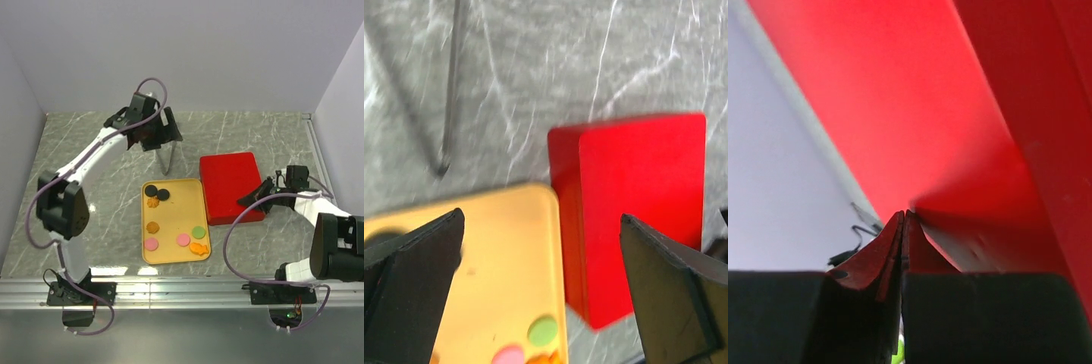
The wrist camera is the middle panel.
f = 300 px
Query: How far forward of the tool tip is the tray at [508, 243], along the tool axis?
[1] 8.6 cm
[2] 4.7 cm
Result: 1
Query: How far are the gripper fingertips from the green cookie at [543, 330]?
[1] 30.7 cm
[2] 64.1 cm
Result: 1
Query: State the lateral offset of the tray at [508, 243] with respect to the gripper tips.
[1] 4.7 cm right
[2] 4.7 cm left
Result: 2
